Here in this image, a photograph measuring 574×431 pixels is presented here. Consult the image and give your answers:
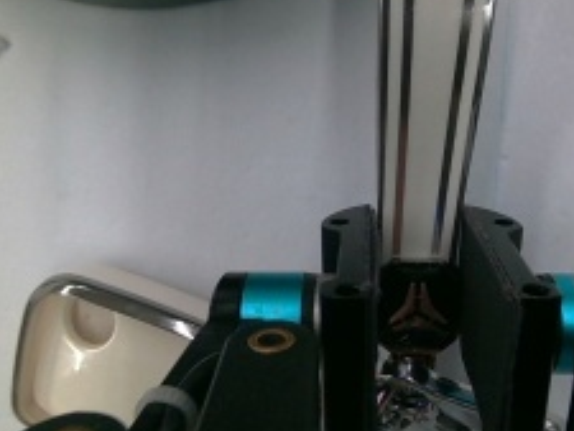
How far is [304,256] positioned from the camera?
0.121 meters

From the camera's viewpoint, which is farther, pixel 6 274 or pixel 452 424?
pixel 6 274

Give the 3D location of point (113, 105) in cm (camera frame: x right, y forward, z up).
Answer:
(-3.8, 13.0, 2.4)

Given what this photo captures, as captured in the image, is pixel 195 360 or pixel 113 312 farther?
pixel 113 312

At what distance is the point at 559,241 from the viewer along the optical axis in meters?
0.106

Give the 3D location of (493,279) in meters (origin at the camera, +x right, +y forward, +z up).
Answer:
(0.029, 0.074, -0.009)

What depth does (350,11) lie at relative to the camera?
0.369 feet

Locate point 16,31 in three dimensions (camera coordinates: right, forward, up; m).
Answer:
(-0.060, 0.134, 0.041)

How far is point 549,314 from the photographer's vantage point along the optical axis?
6.5cm

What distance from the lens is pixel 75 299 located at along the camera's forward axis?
131mm

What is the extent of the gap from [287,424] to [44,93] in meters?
0.108

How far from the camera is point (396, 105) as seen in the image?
82 millimetres

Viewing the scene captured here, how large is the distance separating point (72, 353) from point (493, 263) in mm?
90

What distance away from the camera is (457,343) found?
3.63 inches

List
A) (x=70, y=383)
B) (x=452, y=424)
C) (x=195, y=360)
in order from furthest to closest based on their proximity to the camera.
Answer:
(x=70, y=383), (x=452, y=424), (x=195, y=360)

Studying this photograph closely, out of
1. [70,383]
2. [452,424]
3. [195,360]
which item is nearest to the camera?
[195,360]

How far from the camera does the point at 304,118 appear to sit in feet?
0.386

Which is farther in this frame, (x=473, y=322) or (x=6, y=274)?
(x=6, y=274)

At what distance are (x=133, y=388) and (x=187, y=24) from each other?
0.078 metres

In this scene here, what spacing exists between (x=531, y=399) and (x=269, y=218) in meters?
0.069

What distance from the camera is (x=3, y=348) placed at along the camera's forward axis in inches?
5.75

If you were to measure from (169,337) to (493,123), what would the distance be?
7.8cm

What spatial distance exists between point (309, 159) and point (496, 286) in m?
0.056
